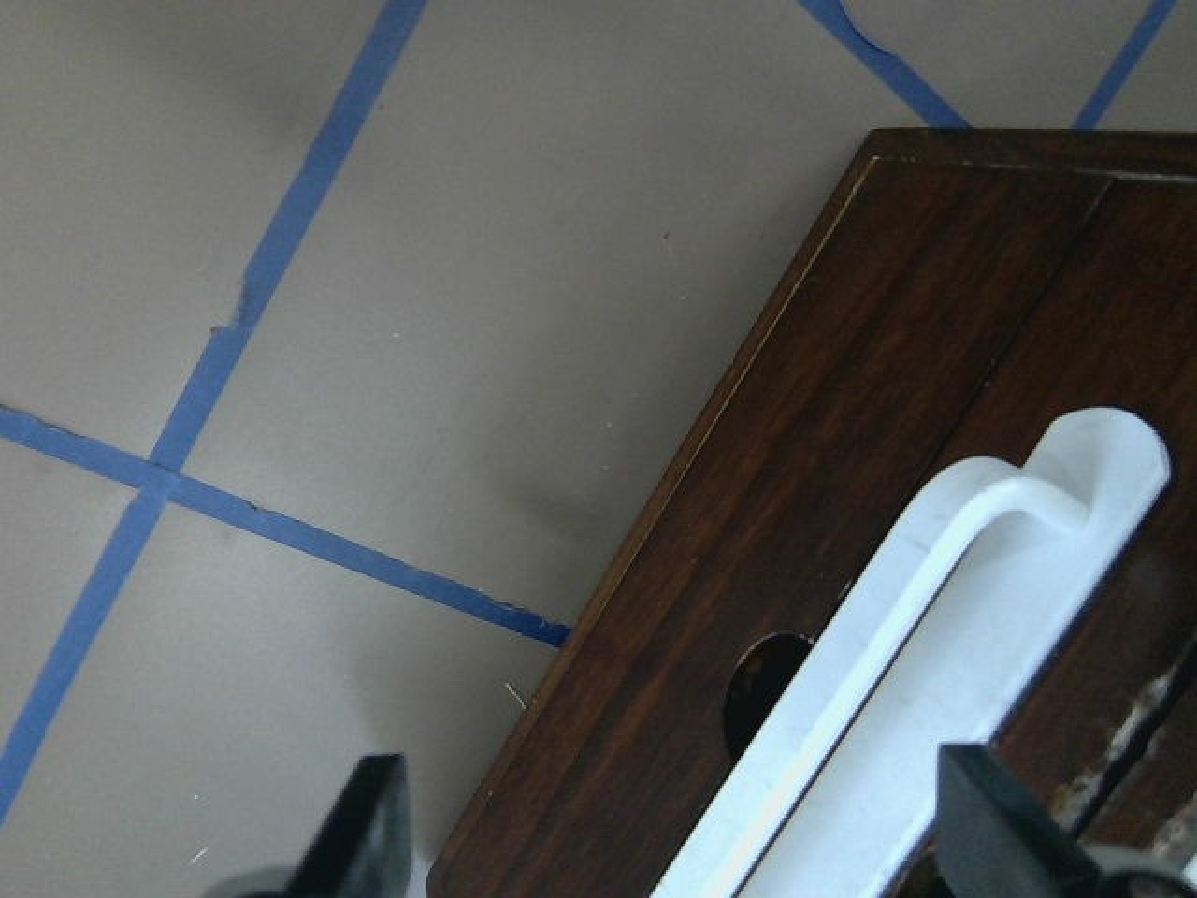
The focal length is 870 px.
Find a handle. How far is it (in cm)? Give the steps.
Pixel: (896, 695)
Edges: (834, 616), (999, 728)
Size in the image = sqrt((999 - 834)^2 + (728 - 616)^2) = 199 px
Real size ≈ 4.1 cm
Distance = focal length * real size / size in the image = 870 * 4.1 / 199 = 17.9 cm
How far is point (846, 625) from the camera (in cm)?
17.6
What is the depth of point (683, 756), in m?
0.258
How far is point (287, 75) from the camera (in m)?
0.250
